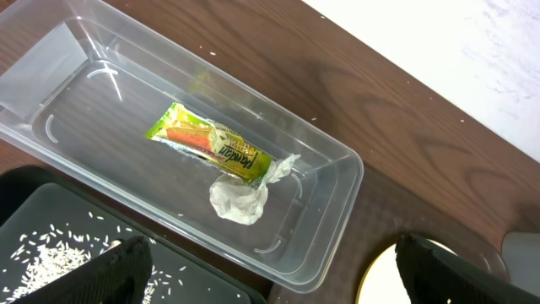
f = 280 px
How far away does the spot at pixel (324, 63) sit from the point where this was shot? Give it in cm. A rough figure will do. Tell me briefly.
Roughly 41 cm.
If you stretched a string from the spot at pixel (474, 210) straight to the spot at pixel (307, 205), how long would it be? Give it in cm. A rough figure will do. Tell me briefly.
The distance is about 27 cm.
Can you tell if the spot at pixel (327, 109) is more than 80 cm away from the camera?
no
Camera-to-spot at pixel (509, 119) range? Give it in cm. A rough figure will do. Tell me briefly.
Roughly 43 cm.
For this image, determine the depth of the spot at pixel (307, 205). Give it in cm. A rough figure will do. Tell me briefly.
Around 33 cm.
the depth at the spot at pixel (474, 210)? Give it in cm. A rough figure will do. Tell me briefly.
I'd estimate 41 cm.
